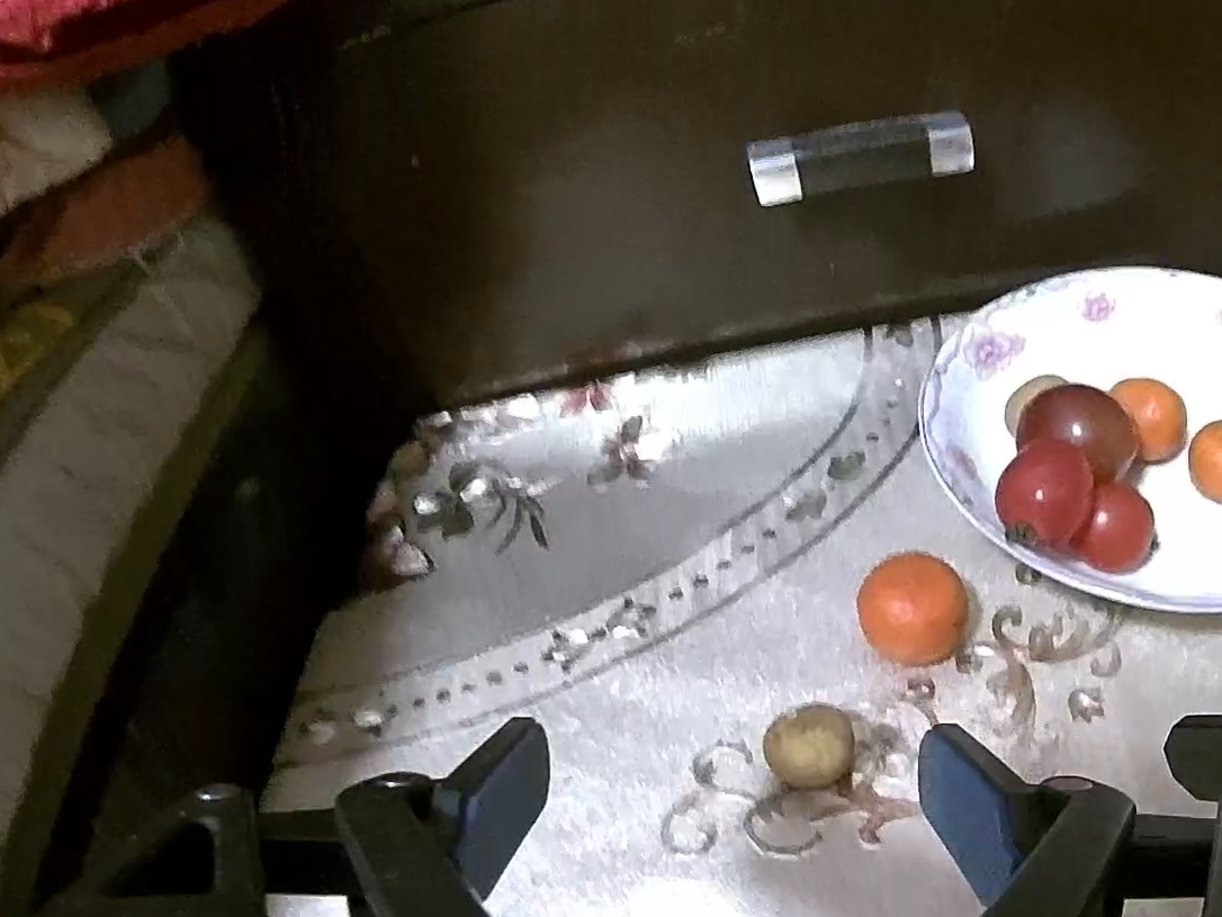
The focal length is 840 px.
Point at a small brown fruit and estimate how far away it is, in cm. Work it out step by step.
Location: (808, 746)
Edge pixels: (763, 748), (857, 748)
Apparent size = 857 - 763 = 94 px
Physical size ≈ 2.6 cm
Distance = focal length · physical size / apparent size = 840 · 2.6 / 94 = 23.2 cm
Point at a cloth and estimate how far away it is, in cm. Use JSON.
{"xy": [523, 550], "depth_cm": 33.3}
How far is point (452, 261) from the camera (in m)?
0.345
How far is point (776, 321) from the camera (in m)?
0.374
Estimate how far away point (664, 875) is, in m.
0.227
